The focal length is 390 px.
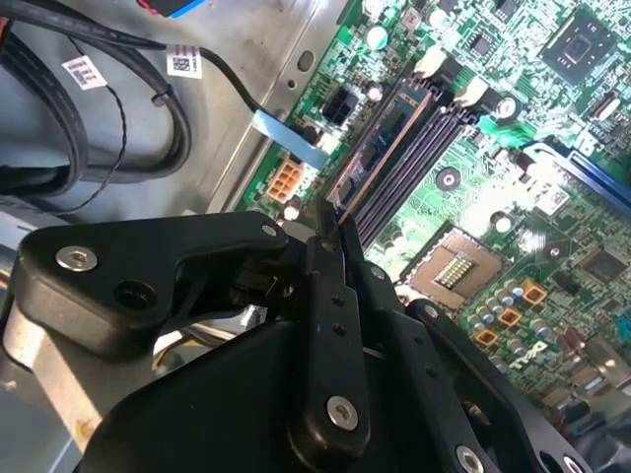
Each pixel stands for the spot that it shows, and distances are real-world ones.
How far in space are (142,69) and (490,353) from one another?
244 mm

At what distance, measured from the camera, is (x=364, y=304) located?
0.109 m

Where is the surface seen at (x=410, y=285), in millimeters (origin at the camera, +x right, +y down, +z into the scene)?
(53, 27, 215)

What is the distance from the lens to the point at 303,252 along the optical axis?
0.121 m

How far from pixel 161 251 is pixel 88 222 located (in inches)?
6.43

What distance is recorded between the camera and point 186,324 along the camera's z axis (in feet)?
0.316

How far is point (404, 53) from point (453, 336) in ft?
0.380

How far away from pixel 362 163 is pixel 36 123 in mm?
157

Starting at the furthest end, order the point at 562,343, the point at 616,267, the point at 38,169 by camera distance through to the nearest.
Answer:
the point at 562,343 > the point at 616,267 > the point at 38,169

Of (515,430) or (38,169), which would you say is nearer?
(515,430)

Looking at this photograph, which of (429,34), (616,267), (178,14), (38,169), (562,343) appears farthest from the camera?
(562,343)

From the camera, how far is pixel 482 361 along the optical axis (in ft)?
0.339

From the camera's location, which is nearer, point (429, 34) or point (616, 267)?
point (429, 34)

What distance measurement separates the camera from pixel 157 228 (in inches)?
3.45

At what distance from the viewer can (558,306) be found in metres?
0.223

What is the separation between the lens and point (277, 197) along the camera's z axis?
181 mm

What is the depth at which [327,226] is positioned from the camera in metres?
0.140

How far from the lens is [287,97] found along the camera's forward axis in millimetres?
179

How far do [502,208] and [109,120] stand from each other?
199 millimetres

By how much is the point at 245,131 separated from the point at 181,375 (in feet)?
0.482

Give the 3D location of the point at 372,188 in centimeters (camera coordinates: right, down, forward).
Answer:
(2.7, -2.2, 18.5)

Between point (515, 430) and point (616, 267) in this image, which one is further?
point (616, 267)

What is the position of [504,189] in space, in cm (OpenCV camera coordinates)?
(9.3, -2.3, 18.9)
